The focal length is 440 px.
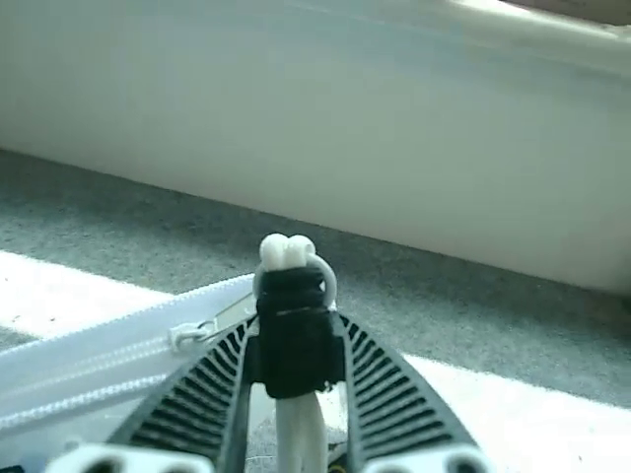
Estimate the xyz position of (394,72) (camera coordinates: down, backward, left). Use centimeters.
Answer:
(-16.3, -44.1, -6.7)

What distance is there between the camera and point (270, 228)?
0.542m

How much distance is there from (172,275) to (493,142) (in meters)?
0.356

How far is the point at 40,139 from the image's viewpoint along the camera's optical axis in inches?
22.27

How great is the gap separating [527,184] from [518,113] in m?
0.080

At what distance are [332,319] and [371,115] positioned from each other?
0.380 meters

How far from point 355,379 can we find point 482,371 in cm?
34.0

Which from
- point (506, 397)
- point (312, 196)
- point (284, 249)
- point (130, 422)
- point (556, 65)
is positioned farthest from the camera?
point (312, 196)

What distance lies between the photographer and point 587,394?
393 mm

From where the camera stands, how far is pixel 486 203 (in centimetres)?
49.9

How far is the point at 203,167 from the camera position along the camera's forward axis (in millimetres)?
542

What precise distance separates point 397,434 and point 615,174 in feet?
1.571

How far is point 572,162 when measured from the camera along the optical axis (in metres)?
0.457

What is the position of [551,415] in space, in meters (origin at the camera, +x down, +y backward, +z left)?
(0.148, -0.370, -0.186)

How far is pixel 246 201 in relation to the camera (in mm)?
558

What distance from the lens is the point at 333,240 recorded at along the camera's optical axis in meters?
0.538

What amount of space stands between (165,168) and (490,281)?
415 millimetres

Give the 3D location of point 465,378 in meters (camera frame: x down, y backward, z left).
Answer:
(0.124, -0.389, -0.121)

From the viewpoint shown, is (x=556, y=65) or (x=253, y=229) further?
(x=253, y=229)

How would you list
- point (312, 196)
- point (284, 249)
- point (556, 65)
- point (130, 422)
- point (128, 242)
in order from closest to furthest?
point (130, 422) < point (284, 249) < point (556, 65) < point (128, 242) < point (312, 196)

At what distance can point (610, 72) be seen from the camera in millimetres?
406

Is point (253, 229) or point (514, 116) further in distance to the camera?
point (253, 229)
